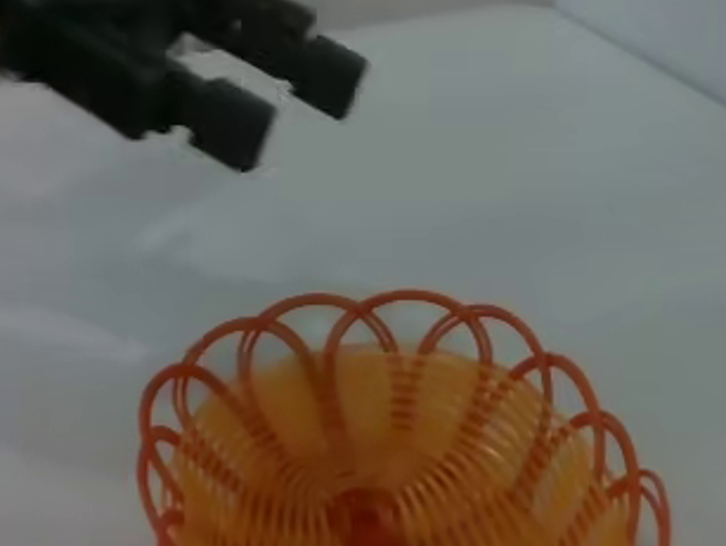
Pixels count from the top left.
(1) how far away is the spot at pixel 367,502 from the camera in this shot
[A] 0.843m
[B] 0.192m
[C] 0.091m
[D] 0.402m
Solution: [D]
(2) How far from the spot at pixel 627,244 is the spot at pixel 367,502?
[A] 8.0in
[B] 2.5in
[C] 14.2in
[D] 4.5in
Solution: [A]
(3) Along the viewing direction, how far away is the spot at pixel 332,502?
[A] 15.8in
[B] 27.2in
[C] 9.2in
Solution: [A]
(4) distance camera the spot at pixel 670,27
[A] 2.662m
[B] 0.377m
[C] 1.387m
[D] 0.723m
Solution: [D]
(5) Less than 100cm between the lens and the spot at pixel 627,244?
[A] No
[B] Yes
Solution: [B]
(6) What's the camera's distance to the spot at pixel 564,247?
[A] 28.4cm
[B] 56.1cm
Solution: [B]
